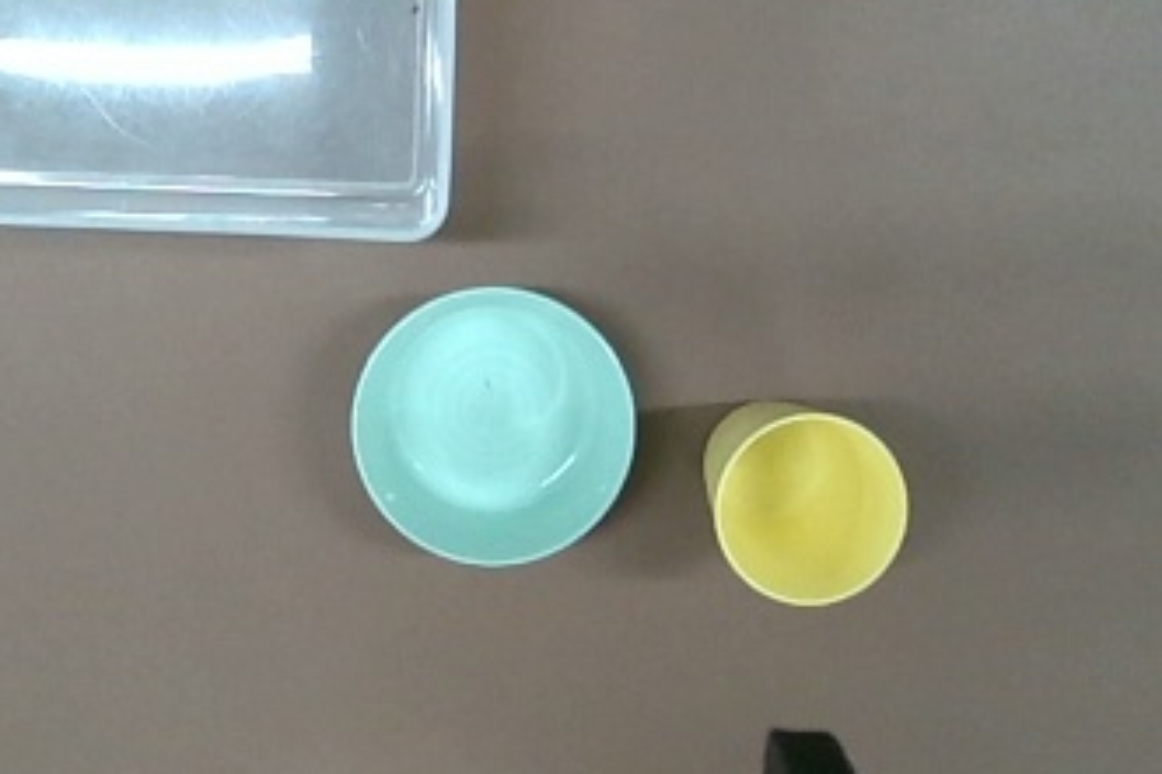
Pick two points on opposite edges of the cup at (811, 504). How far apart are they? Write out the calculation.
Actual size ≈ 7.8 cm
Edges: (712, 504), (908, 504)
Apparent size = 908 - 712 = 196 px
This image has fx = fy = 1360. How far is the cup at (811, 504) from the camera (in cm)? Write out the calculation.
Distance = focal length * actual size / apparent size = 1360 * 7.8 / 196 = 54.1 cm
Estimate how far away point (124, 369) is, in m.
0.615
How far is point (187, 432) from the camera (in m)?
0.618
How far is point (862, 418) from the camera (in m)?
0.612
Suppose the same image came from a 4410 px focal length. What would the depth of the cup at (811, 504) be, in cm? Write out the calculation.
Distance = focal length * actual size / apparent size = 4410 * 7.8 / 196 = 175.5 cm
